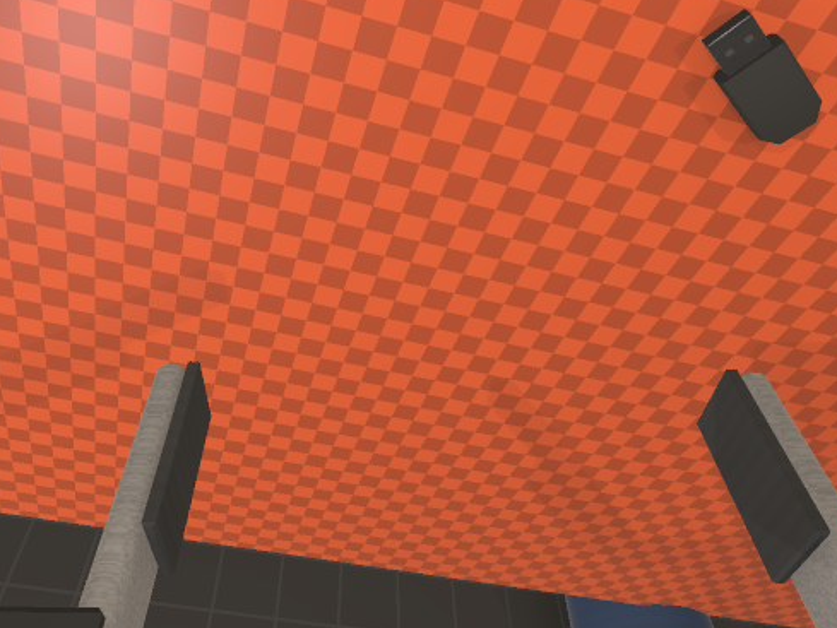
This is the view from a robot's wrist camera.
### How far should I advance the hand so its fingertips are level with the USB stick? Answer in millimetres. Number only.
92

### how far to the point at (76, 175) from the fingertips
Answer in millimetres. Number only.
152

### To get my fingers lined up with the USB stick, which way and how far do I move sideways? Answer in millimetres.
right: 90

